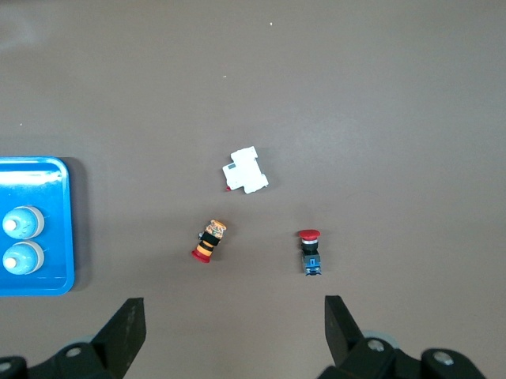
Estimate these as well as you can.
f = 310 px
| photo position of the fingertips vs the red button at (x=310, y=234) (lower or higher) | lower |
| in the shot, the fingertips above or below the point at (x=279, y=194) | below |
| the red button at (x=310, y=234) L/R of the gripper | right |
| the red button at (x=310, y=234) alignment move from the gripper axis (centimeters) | right: 11.3, down: 6.3 |
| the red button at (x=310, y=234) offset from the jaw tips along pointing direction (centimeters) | 37.5 |
